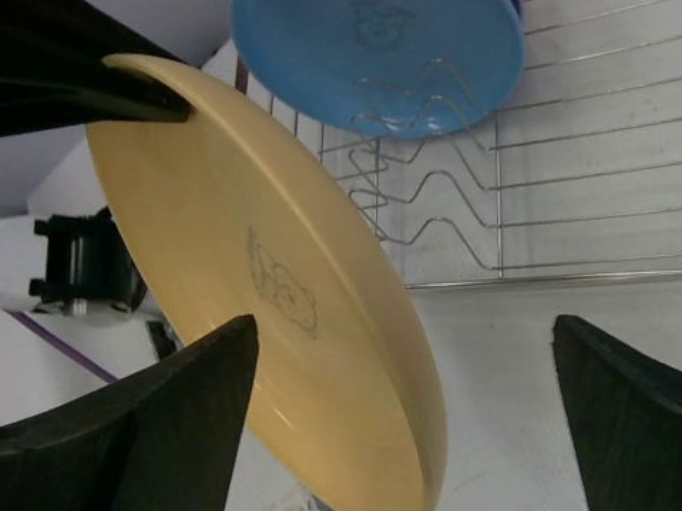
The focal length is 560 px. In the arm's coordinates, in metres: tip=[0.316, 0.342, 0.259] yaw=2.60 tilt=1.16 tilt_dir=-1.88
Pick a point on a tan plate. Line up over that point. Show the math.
Tan plate: pixel (237, 227)
Where the gripper would land: (591, 363)
Offset right in the image ≈ -0.101 m
Offset up in the image ≈ 0.053 m
Image right, in the arm's axes = (cos(yaw), sin(yaw)) = (cos(2.60), sin(2.60)) = (-0.857, 0.516)
Image up, in the arm's axes = (-sin(yaw), cos(yaw)) = (-0.516, -0.857)
Move = offset right * image right + offset up * image up = -0.101 * (-0.857, 0.516) + 0.053 * (-0.516, -0.857) = (0.059, -0.098) m
Target = tip + move = (0.316, 0.342) + (0.059, -0.098) = (0.375, 0.244) m
Length of the move = sqrt(0.059^2 + (-0.098)^2) = 0.114 m
Lined up already (within 0.02 m)? 0.114 >= 0.02, so no
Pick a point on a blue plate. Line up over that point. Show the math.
Blue plate: pixel (366, 20)
Where the gripper would land: (591, 363)
Offset right in the image ≈ -0.105 m
Offset up in the image ≈ 0.226 m
Image right, in the arm's axes = (cos(yaw), sin(yaw)) = (cos(2.60), sin(2.60)) = (-0.857, 0.516)
Image up, in the arm's axes = (-sin(yaw), cos(yaw)) = (-0.516, -0.857)
Move = offset right * image right + offset up * image up = -0.105 * (-0.857, 0.516) + 0.226 * (-0.516, -0.857) = (-0.027, -0.248) m
Target = tip + move = (0.316, 0.342) + (-0.027, -0.248) = (0.289, 0.094) m
Length of the move = sqrt((-0.027)^2 + (-0.248)^2) = 0.249 m
Lined up already (within 0.02 m)? 0.249 >= 0.02, so no
